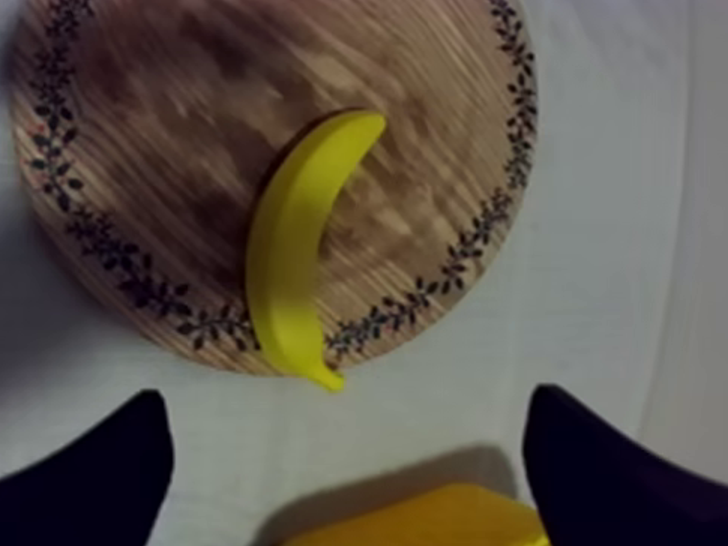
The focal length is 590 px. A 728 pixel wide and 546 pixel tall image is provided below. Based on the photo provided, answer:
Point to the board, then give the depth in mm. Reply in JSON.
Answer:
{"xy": [152, 129], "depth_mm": 257}

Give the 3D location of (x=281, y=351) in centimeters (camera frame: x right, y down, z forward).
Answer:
(-3.9, 3.7, 27.3)

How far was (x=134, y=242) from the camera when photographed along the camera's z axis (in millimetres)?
256

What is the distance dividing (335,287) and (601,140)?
0.236m

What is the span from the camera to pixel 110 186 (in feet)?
0.810

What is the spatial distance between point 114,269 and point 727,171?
481 millimetres

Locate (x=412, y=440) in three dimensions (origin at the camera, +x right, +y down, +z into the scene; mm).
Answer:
(31, 108, 365)

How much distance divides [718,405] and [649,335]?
0.307 feet

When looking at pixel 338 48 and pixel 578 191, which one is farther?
pixel 578 191

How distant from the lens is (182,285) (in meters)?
0.271

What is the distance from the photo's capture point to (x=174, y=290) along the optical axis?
26.9 cm

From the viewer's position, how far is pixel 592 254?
41.5 cm

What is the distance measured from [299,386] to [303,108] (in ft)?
0.492

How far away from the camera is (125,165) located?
0.250m

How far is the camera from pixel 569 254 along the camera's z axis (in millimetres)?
403

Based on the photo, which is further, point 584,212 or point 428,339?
point 584,212

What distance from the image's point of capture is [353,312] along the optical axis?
31.7 cm

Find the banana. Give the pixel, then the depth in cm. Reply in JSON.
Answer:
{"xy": [294, 249], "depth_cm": 26.6}

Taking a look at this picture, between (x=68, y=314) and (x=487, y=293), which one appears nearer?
(x=68, y=314)
